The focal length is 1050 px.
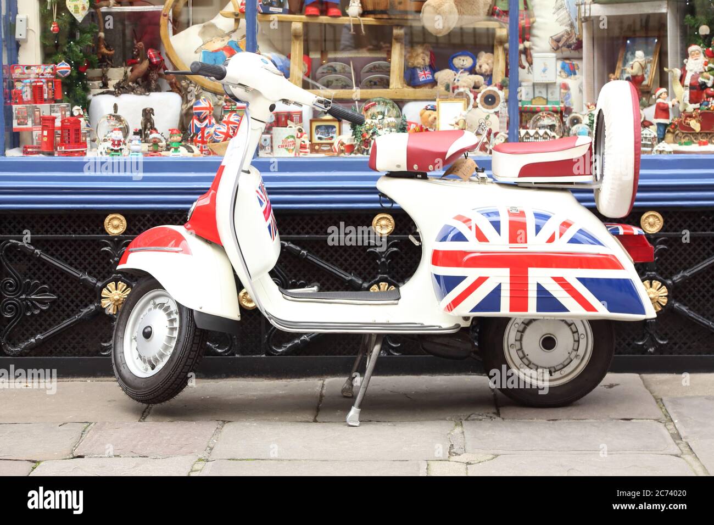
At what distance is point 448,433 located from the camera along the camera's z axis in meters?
4.71

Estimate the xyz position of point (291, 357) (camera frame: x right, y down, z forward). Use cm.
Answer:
(-36, 52, 574)

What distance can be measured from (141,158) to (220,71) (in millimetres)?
1406

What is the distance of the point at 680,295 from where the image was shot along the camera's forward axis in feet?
18.6

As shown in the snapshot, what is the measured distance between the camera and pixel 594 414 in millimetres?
4965

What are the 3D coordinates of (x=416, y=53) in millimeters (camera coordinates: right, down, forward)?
(338, -1196, 6004)

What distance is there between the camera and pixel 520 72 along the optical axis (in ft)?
19.5

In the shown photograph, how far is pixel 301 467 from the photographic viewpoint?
168 inches

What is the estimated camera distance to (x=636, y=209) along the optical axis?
5555 mm

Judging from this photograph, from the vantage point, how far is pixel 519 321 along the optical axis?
497cm

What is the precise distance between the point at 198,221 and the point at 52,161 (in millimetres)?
1421

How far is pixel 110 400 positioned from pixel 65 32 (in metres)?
2.18

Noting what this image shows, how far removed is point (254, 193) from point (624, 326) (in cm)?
222

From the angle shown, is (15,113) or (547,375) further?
(15,113)

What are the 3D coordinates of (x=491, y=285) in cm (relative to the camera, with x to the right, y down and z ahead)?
(60, 10, 465)

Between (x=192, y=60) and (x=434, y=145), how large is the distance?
74.8 inches

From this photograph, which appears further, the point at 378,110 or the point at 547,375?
the point at 378,110

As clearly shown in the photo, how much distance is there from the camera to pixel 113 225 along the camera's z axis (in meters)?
5.66

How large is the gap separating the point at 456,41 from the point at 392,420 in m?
2.30

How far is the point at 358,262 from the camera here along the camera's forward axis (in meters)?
5.73

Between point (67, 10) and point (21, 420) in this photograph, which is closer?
point (21, 420)
